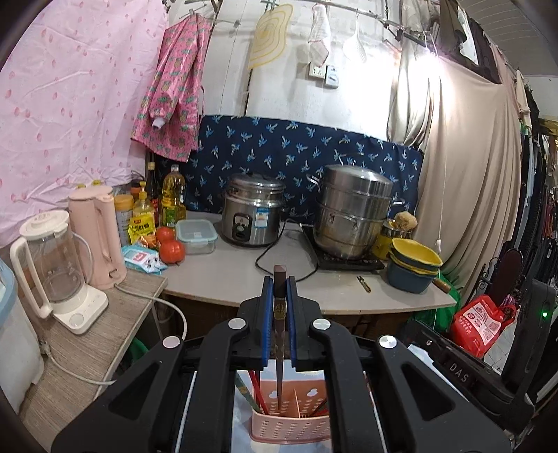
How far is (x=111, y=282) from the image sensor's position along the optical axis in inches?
16.13

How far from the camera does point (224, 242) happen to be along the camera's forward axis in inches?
33.33

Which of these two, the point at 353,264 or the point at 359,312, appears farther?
the point at 353,264

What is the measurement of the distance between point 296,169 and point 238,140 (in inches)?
12.31

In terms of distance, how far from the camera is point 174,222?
31.42 inches

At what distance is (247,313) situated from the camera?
8.9cm

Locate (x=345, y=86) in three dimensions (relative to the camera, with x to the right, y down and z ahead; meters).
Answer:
(0.363, -0.763, 0.953)

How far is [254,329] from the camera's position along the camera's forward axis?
0.079 m

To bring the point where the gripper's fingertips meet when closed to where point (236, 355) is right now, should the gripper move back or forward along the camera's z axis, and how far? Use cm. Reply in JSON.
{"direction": "back", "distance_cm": 6.4}

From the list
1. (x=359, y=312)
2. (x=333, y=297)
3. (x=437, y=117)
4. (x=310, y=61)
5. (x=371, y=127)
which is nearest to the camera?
(x=359, y=312)

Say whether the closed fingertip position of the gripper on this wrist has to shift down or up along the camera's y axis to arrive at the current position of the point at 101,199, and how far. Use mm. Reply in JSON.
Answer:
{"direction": "up", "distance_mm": 91}

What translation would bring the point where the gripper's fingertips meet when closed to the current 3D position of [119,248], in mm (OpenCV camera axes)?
(-358, 16, 252)

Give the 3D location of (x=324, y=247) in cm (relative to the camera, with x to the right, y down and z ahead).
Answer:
(17.1, 8.2, 79.3)

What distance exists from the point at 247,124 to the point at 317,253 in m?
0.657

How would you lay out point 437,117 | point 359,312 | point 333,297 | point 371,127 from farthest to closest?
point 371,127, point 437,117, point 333,297, point 359,312

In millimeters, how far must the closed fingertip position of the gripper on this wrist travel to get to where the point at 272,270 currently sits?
587

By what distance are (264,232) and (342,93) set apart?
856mm

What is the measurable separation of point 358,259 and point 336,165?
1.189 feet

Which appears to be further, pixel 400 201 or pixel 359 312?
pixel 400 201

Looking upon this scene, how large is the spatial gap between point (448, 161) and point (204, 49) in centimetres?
130.0

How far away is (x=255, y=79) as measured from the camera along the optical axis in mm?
929

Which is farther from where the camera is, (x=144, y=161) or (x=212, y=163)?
(x=212, y=163)

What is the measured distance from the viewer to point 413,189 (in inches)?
37.57

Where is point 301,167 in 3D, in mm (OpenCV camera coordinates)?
(106, -283, 999)

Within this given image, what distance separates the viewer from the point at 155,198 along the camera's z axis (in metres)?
0.797

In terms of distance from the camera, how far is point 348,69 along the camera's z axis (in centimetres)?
91.4

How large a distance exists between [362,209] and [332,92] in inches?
28.39
